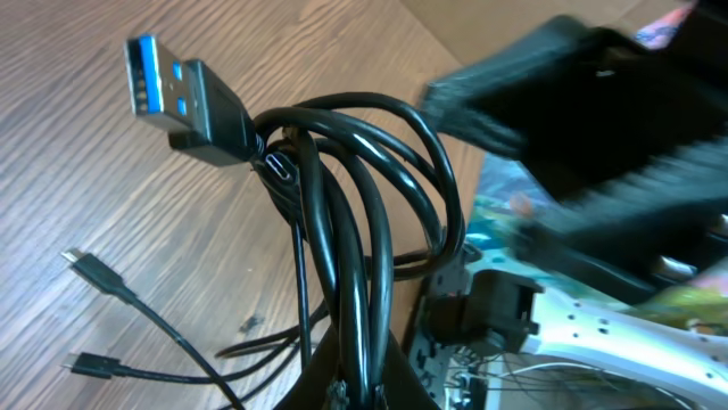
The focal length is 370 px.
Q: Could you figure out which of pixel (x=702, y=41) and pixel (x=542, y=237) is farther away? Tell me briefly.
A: It would be pixel (x=702, y=41).
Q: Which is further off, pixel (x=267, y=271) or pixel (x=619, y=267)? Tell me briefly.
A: I think pixel (x=267, y=271).
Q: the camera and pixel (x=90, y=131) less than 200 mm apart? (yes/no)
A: no
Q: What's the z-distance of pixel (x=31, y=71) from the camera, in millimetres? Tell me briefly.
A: Approximately 349 mm.
